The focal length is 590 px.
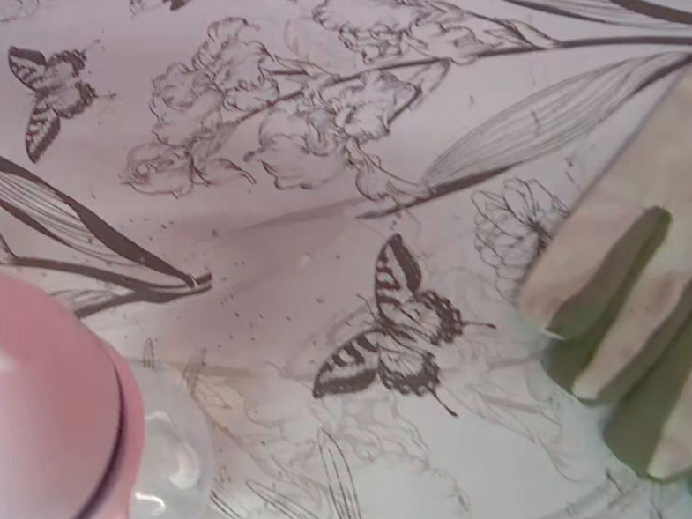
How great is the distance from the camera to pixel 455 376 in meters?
0.30

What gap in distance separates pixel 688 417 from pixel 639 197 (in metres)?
0.10

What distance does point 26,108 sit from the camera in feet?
1.19

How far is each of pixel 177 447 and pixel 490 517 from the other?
146 mm

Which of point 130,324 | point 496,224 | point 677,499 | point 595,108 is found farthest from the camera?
point 595,108

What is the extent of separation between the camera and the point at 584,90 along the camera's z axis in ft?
1.20

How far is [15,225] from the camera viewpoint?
0.33 metres

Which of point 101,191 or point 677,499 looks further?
point 101,191

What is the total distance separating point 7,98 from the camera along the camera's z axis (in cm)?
36.6

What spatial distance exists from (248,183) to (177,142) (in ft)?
0.18

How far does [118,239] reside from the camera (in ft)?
1.08

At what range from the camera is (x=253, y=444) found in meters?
0.29

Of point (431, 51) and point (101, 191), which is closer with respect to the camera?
point (101, 191)

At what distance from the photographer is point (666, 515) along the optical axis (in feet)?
0.94

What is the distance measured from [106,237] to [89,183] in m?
0.04

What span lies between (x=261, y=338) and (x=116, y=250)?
0.10 metres

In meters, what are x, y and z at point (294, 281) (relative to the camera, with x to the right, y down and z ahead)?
(-0.030, 0.011, 0.321)

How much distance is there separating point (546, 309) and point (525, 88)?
0.13m

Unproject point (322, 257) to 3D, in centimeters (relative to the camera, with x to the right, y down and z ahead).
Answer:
(-1.5, -0.1, 32.7)

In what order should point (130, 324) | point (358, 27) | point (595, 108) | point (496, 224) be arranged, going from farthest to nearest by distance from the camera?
point (358, 27)
point (595, 108)
point (496, 224)
point (130, 324)

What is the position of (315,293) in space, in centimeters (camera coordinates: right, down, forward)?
(-1.9, 1.7, 31.9)

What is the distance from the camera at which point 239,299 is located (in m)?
0.32

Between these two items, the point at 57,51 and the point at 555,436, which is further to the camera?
the point at 57,51
